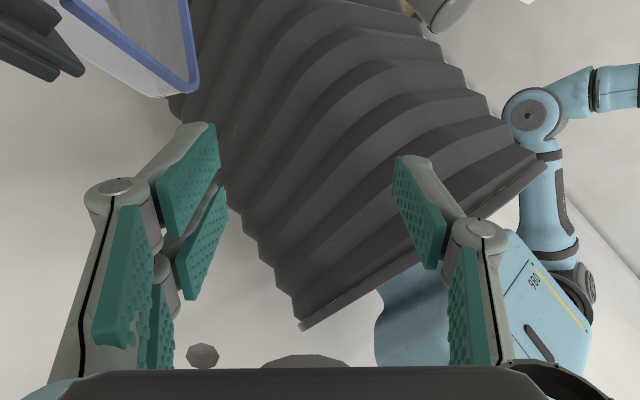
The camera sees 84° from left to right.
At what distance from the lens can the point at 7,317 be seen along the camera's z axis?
0.481 metres

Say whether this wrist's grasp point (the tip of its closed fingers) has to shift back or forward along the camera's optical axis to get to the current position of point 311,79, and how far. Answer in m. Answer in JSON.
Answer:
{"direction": "forward", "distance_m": 0.255}

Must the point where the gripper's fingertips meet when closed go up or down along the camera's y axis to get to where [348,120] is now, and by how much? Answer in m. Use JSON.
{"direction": "up", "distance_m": 0.082}

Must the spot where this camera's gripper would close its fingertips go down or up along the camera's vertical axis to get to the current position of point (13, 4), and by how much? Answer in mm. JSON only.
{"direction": "up", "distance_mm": 36}

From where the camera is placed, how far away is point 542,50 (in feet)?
6.143

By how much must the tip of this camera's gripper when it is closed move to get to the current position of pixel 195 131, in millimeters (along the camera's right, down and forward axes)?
(-39, -21, -10)

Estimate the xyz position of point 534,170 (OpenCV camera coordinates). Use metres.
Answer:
(0.256, -0.035, 0.421)

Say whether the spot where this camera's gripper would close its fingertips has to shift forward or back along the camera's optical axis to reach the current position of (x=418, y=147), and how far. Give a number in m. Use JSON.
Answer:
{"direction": "forward", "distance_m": 0.220}

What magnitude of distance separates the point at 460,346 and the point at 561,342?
1.495 ft

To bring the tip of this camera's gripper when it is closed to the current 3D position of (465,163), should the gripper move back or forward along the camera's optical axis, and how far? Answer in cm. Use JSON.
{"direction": "forward", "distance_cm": 22.9}

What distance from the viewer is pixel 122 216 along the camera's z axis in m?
0.080

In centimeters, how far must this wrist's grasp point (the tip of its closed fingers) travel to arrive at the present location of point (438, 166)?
24.7

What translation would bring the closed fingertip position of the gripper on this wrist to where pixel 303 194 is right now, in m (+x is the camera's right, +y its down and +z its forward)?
(-0.016, -0.005, 0.307)

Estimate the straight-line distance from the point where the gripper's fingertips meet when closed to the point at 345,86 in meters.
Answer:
0.270

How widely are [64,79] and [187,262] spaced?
83.6 centimetres

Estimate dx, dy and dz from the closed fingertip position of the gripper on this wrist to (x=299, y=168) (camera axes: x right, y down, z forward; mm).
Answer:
(-21, -36, 301)

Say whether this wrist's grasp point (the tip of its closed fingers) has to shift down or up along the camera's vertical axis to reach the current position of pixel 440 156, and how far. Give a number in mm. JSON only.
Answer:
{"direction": "up", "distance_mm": 40}

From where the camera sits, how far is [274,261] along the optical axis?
0.527m

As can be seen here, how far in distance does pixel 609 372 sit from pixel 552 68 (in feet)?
4.798

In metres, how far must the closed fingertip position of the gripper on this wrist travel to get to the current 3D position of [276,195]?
0.348
